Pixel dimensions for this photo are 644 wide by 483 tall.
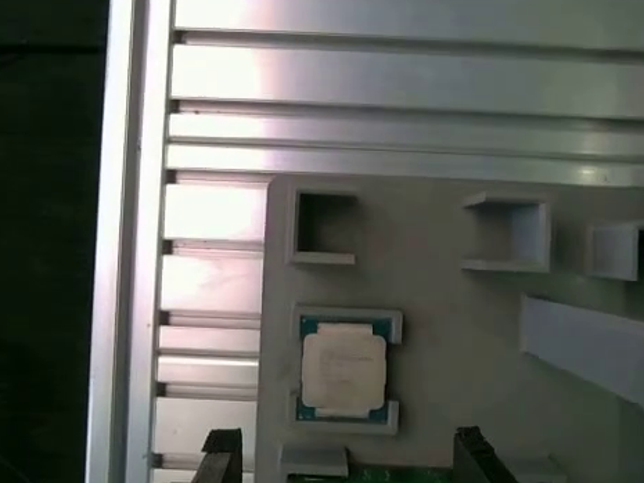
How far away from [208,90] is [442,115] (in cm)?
13.4

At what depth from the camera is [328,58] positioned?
0.310 meters

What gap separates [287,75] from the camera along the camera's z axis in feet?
1.018

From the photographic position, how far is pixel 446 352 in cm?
30.2

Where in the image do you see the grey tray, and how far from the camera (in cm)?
(456, 335), 30.2 cm

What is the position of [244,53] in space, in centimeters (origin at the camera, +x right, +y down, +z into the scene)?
(-4.4, -10.7, 31.0)

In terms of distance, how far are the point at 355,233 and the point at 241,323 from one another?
0.266 ft

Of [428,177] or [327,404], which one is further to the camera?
[428,177]

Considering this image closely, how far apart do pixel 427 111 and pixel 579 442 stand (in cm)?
20.2

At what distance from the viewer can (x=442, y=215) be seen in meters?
0.304

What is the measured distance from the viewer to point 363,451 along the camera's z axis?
11.85 inches

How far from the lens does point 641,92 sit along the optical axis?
31.2 centimetres

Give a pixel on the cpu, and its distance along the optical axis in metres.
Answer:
(345, 368), 0.288 metres

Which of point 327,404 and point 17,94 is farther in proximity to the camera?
point 17,94

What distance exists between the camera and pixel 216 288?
1.014ft

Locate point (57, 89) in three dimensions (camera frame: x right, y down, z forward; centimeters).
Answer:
(-56.2, -32.4, 114.9)

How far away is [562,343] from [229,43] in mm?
237

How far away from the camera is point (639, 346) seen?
0.600 feet

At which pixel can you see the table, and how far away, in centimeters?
[428, 101], 31.1 centimeters
